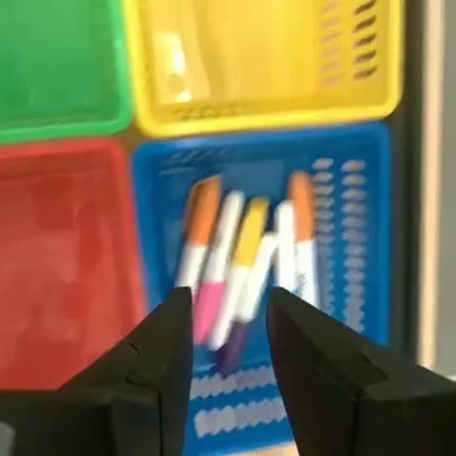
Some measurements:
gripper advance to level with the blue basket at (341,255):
10.3 centimeters
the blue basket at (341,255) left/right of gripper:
right
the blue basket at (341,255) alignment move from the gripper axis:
right 6.9 centimeters, then down 3.3 centimeters
